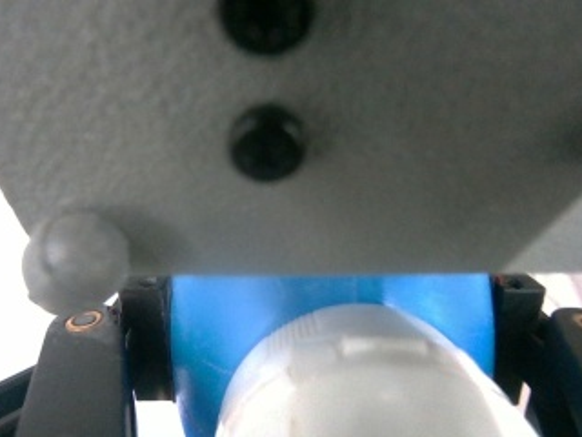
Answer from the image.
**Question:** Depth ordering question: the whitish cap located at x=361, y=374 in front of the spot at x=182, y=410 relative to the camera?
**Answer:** yes

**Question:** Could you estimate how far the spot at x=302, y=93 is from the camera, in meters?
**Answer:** Estimated at 0.04 meters.

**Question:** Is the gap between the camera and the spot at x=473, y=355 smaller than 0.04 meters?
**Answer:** no

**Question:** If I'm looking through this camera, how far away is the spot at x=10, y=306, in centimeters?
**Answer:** The spot at x=10, y=306 sits about 29 centimeters away.

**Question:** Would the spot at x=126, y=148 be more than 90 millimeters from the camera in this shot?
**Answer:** no

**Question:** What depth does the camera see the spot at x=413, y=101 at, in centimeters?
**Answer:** Maybe 4 centimeters.

